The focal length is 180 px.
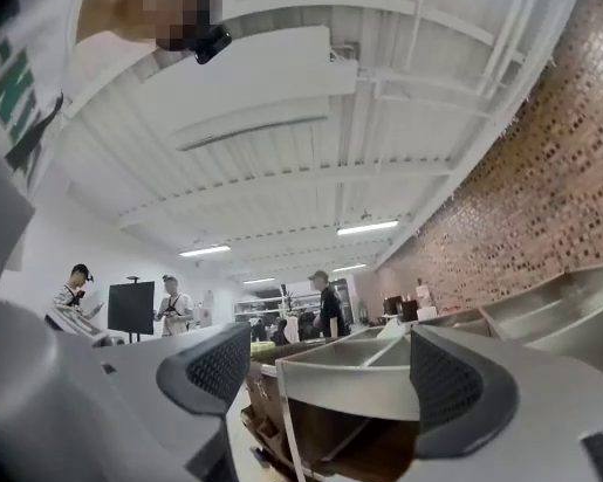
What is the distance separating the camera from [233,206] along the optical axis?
2865 mm

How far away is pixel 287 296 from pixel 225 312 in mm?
1796

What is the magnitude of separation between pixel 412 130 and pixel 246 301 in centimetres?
491.1

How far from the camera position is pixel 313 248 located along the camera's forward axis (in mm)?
4542

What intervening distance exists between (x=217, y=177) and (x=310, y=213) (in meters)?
1.716

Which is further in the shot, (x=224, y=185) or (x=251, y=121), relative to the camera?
(x=224, y=185)

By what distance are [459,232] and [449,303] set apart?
1377 mm

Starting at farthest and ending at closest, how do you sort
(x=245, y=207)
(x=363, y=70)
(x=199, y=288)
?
(x=199, y=288), (x=245, y=207), (x=363, y=70)

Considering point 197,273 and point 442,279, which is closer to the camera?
point 442,279

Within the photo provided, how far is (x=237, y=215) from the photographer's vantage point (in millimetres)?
3119

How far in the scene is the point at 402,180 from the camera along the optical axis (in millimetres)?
2474

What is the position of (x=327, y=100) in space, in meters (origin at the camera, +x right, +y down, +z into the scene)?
(0.169, -1.099, 1.140)

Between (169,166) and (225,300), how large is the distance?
12.018ft

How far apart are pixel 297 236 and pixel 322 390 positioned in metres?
3.628

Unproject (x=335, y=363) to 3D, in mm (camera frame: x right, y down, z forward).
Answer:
(91, 365, 462)

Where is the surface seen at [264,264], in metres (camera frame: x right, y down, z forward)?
(-1.009, 0.644, 4.750)

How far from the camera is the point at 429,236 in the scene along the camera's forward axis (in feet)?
9.535

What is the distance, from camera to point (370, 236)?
13.698 ft

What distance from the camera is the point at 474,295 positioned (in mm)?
1841

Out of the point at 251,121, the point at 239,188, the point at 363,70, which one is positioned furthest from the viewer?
the point at 239,188

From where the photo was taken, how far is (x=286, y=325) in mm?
2575

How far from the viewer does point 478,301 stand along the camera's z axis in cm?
176.4

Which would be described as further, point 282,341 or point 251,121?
point 282,341
